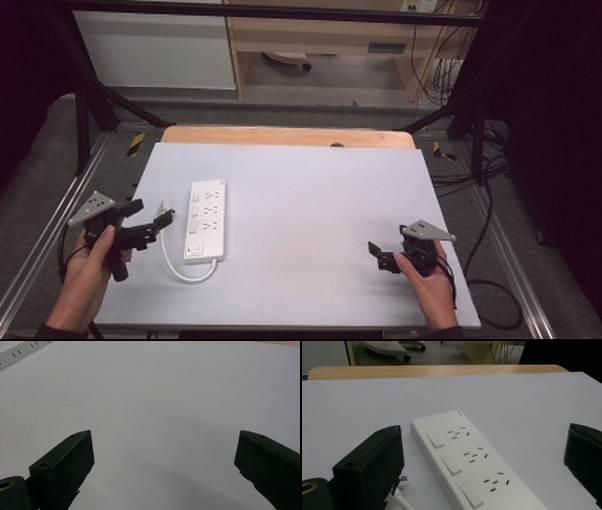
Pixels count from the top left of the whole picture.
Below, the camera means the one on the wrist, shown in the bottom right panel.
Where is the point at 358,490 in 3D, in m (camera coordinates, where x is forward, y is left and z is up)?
(0.064, 0.030, -0.021)

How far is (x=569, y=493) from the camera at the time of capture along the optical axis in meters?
0.257

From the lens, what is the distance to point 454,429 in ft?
0.922

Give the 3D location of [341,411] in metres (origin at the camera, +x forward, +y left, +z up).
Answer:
(0.307, 0.173, 0.022)

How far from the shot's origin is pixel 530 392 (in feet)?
1.525

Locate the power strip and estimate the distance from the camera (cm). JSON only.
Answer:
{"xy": [475, 470], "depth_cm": 23.2}

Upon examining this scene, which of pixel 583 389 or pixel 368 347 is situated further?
pixel 368 347

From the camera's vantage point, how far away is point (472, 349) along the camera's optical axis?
6.510 feet

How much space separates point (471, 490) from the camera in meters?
0.209

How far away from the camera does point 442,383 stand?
16.67 inches

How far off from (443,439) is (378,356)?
1.802m

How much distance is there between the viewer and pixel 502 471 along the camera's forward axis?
23.7cm

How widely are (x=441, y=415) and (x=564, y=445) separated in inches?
9.00

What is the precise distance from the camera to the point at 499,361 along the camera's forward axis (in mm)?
1769

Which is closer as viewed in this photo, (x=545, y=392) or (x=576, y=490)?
(x=576, y=490)

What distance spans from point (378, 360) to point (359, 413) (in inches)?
63.33

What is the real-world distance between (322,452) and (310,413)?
8.3 cm

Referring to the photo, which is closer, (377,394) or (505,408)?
(377,394)
